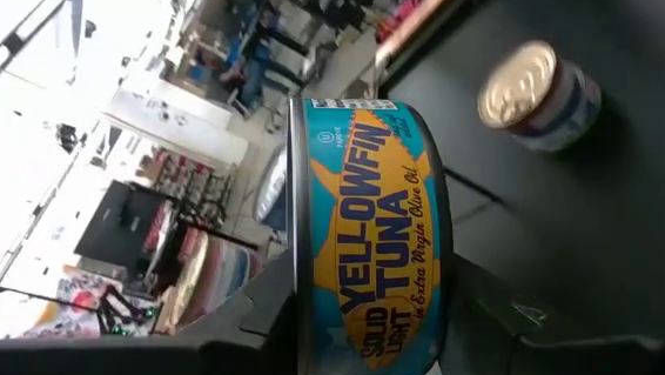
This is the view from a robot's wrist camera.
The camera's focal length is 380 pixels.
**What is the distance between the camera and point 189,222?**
about 3.187 m

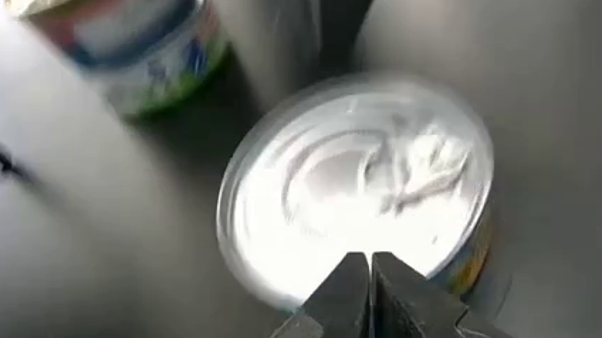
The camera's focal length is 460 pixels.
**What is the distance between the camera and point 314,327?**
about 0.067 m

